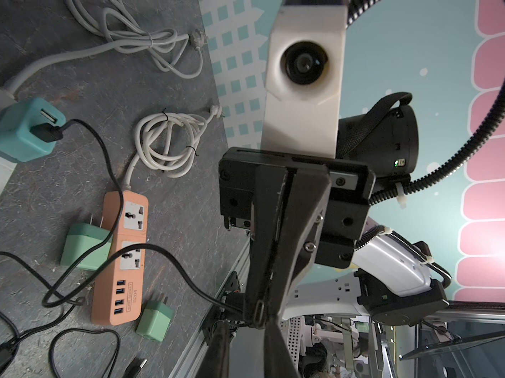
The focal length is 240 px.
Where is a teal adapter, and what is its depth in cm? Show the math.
Pixel: (10, 141)
Edges: (9, 160), (45, 101)
Span in pixels = sqrt((45 - 9)**2 + (160 - 101)**2) = 69 px
True span ~ 5.4 cm
Depth = focal length * true span / span in pixels = 240 * 5.4 / 69 = 18.8 cm
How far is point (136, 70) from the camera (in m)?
0.398
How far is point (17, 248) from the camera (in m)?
0.229
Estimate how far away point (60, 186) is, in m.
0.271
